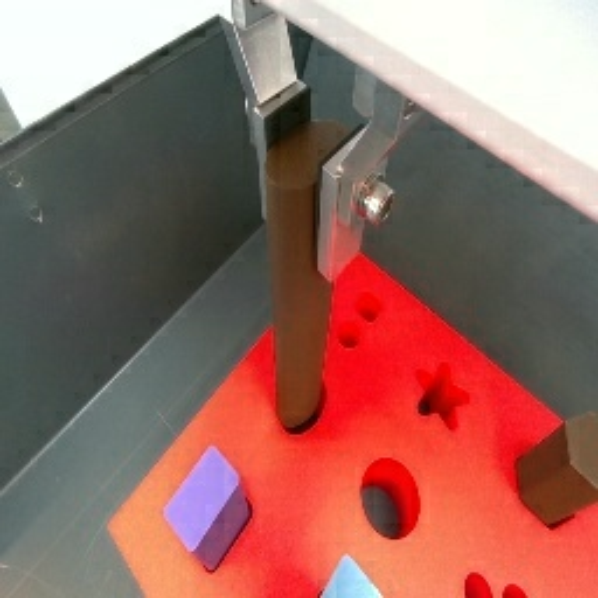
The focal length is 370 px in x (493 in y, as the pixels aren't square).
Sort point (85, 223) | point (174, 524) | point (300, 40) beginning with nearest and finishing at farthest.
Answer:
point (174, 524) → point (85, 223) → point (300, 40)

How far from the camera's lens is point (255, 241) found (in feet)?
1.236

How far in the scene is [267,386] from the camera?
25.1 cm

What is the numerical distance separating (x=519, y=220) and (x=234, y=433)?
237 millimetres

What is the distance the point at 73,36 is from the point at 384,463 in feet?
1.059

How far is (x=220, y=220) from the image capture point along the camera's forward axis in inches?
13.64

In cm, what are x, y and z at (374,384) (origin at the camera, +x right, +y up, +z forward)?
(5.7, -4.4, 25.2)

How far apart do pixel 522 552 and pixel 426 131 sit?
0.234 m

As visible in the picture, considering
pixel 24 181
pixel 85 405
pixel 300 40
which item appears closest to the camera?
pixel 24 181

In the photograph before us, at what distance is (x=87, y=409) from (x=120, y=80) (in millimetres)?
192

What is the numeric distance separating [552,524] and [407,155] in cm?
22.2

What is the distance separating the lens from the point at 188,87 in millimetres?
281

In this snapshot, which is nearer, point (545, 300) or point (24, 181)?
point (24, 181)

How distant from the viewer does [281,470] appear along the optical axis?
225 mm

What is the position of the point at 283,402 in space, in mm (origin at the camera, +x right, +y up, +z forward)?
(-5, -46, 212)

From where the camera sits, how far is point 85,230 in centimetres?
25.9

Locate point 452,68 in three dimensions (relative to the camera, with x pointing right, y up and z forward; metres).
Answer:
(0.028, 0.030, 0.064)

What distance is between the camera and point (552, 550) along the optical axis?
206 millimetres

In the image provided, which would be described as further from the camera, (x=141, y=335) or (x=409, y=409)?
(x=141, y=335)

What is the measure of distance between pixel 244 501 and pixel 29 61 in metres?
0.276

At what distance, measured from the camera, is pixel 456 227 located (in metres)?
0.294

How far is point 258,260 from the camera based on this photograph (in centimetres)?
36.6

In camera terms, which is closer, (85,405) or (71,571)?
(71,571)
